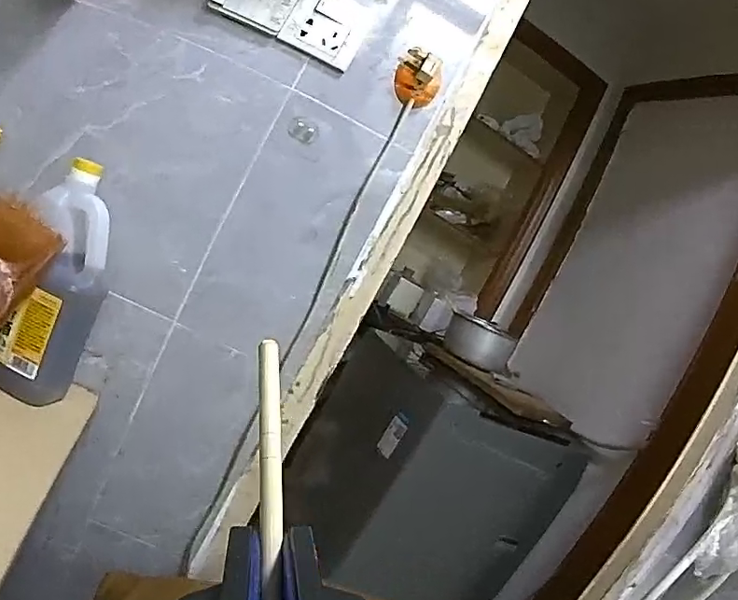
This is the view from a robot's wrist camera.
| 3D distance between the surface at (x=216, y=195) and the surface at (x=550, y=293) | 1.5 m |
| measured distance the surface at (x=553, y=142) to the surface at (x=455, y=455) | 1.4 m |
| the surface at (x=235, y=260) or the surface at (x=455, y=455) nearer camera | The surface at (x=235, y=260) |
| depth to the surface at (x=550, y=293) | 1.9 m |
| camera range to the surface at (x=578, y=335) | 1.7 m |
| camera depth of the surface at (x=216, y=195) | 0.6 m |
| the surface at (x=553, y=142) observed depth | 2.1 m |
